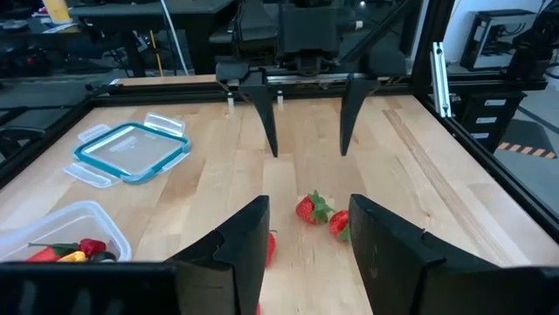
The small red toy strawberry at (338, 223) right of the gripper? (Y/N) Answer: Y
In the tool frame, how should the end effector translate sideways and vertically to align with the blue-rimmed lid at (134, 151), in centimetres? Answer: 25cm to the left, 9cm down
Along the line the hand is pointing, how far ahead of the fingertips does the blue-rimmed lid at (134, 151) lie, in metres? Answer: Approx. 0.34m
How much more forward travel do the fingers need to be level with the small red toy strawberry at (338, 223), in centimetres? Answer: Approx. 17cm
